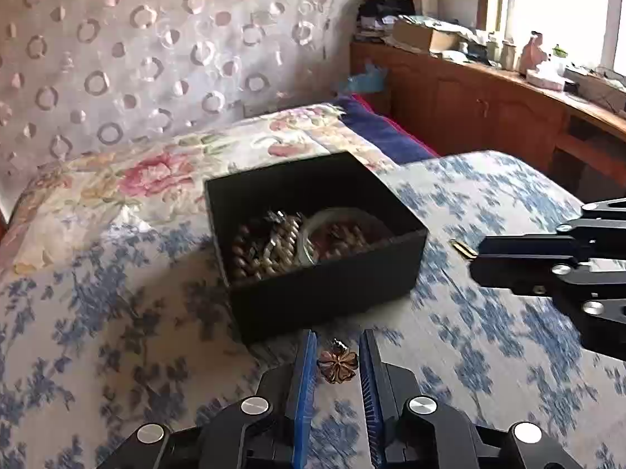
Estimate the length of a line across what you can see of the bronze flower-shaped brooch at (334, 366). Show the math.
Real size: about 1.6 cm
Edges: (325, 381), (348, 347)
Apparent size = sqrt((348 - 325)^2 + (381 - 347)^2) = 41 px
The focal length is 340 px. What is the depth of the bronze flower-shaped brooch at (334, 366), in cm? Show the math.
Depth = focal length * real size / apparent size = 340 * 1.6 / 41 = 13.3 cm
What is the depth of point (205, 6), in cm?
143.0
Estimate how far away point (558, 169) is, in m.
1.204
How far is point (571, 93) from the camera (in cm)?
116.0
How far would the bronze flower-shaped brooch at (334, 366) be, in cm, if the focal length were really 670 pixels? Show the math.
Depth = focal length * real size / apparent size = 670 * 1.6 / 41 = 26.1 cm
